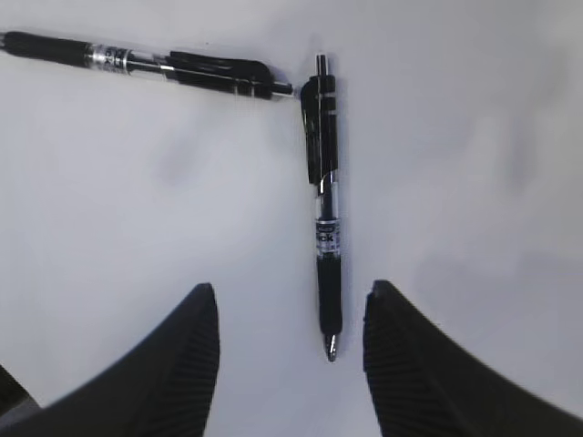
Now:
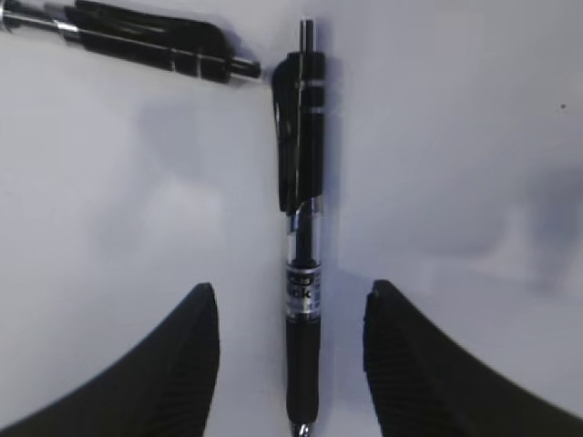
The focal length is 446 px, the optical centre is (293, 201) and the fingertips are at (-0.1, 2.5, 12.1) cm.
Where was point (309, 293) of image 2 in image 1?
[332, 237]
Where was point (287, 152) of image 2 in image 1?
[312, 143]
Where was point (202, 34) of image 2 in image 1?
[254, 68]
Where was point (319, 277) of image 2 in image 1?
[338, 227]
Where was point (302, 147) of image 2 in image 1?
[323, 139]
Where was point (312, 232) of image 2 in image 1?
[332, 196]
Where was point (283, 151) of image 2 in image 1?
[310, 142]
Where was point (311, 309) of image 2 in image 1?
[334, 249]
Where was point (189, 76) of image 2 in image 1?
[245, 96]
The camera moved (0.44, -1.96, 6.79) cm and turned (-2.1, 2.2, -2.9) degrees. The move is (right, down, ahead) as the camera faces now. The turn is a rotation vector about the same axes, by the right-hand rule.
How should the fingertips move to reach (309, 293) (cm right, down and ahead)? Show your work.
In image 1: (332, 237)
Lens distortion: small
Corrected for the turn = (332, 237) rotated by (2.1, -2.2, 2.9) degrees = (313, 222)
Shift in y = 222 - 293 = -71 px
Pixels from centre = 222 - 201 = 21 px
Depth = (focal length × move down - pixels from centre × move ahead) / shift = (446 × (-1.96) - 21 × 6.79) / (-71) = (-874.16 - 142.59) / (-71) = -1016.75 / (-71) = 14.3 cm
Right of the camera = (x - centre x) × depth / focal length = (309 - 293) × 14.3 / 446 = 0.5 cm
Down from the camera = (y - centre y) × depth / focal length = (293 - 201) × 14.3 / 446 = 2.9 cm
From the fingertips = (right, down, depth) - fingertips = (0.5, 2.9, 14.3) - (-0.1, 2.5, 12.1) = (0.6, 0.4, 2.2) cm
Would closing now pinch that exact spot? no
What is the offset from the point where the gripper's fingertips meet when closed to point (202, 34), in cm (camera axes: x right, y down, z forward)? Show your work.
In image 1: (254, 68)
Lens distortion: small
Corrected for the turn = (254, 68) rotated by (2.1, -2.2, 2.9) degrees = (243, 47)
Shift in x = 243 - 202 = 41 px
Pixels from centre = 243 - 293 = -50 px
Depth = (focal length × move right - pixels from centre × move ahead) / shift = (446 × 0.44 - (-50) × 6.79) / 41 = (196.24 - (-339.5)) / 41 = 535.74 / 41 = 13.1 cm
Right of the camera = (x - centre x) × depth / focal length = (202 - 293) × 13.1 / 446 = -2.7 cm
Down from the camera = (y - centre y) × depth / focal length = (34 - 201) × 13.1 / 446 = -4.9 cm
From the fingertips = (right, down, depth) - fingertips = (-2.7, -4.9, 13.1) - (-0.1, 2.5, 12.1) = (-2.6, -7.4, 1.0) cm
Would closing now pinch that exact spot? no
